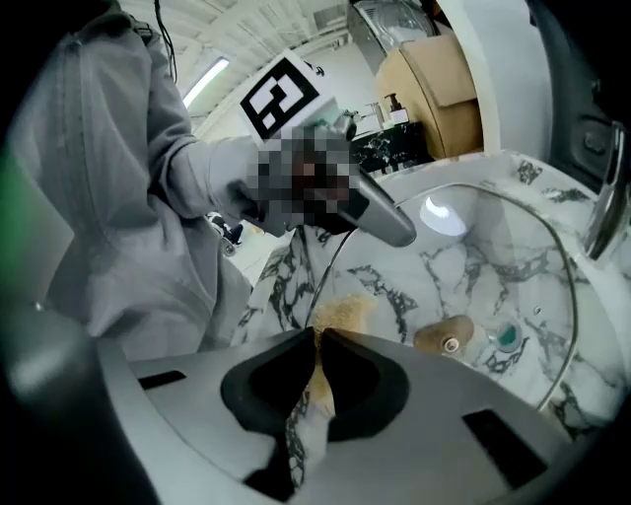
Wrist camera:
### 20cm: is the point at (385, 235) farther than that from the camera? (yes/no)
no

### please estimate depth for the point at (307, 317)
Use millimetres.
174mm, roughly.

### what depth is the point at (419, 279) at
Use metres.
It's about 0.237m away.

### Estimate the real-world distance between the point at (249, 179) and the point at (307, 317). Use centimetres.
My estimate is 16.0cm.

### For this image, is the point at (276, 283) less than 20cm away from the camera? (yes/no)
yes

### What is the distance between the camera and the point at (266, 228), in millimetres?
153mm from the camera.

